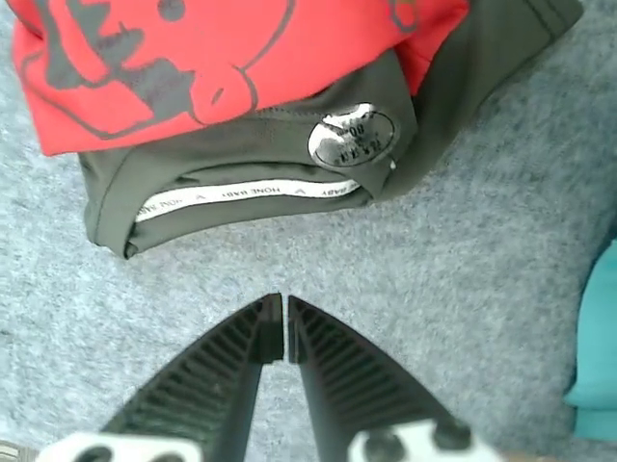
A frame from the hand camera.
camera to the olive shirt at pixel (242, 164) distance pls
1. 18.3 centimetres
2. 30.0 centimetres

1

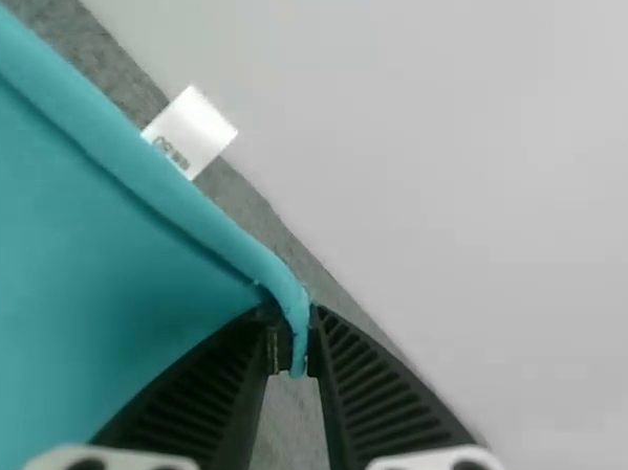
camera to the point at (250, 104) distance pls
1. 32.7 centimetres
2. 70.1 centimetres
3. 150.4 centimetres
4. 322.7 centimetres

1

